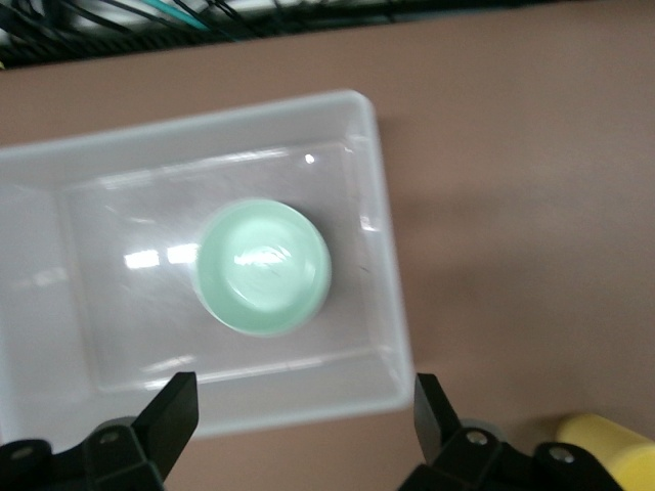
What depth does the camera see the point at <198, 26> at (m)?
I'd say 0.391 meters.
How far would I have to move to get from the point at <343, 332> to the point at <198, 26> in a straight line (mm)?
It's about 338 millimeters.
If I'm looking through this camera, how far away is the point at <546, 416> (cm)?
It's roughly 40.0 centimeters from the lens.
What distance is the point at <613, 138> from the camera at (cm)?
Looks like 38.5 centimeters.
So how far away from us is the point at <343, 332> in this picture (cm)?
Looks like 39.8 centimeters.
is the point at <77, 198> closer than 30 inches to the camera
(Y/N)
Y
